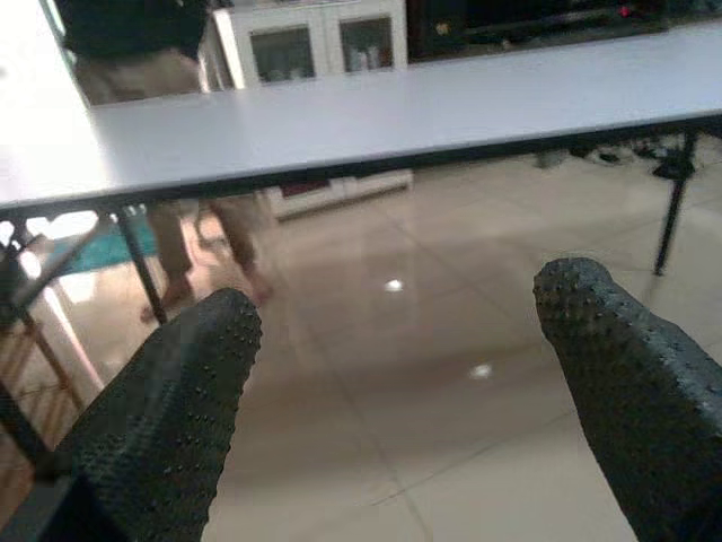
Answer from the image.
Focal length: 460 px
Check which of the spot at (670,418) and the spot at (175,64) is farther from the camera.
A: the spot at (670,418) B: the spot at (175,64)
B

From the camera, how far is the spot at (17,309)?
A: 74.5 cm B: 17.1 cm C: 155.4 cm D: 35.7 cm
A

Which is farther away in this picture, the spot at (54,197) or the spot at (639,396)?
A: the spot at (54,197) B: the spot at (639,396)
A

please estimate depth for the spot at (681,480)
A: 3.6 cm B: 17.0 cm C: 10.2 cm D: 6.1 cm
D

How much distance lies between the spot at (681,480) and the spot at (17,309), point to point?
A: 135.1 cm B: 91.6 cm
B

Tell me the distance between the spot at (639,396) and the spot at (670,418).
0.6 cm

